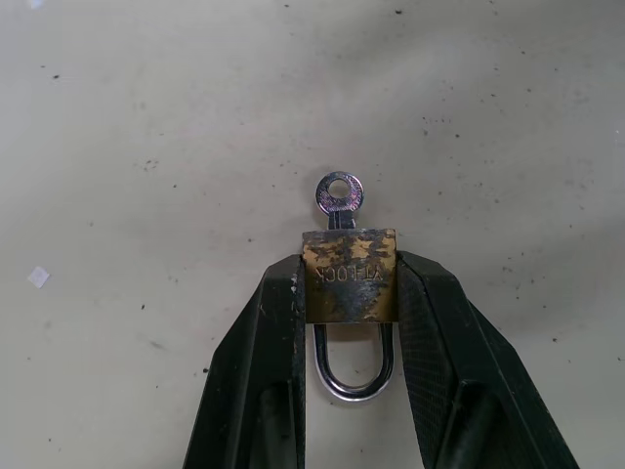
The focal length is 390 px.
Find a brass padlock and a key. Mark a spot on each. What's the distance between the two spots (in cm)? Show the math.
Brass padlock: at (349, 277), depth ≈ 9.2 cm
Key: at (339, 195), depth ≈ 10.9 cm
Offset across the image ≈ 2.1 cm
Depth offset = 10.9 - 9.2 = 1.7 cm
Straight-line distance = √(offset across the image² + depth offset²) = √(2.1² + 1.7²) = 2.7 cm
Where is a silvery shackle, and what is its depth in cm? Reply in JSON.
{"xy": [352, 366], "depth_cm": 10.1}
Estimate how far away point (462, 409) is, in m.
0.062
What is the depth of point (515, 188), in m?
0.108
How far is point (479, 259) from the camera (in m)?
0.105
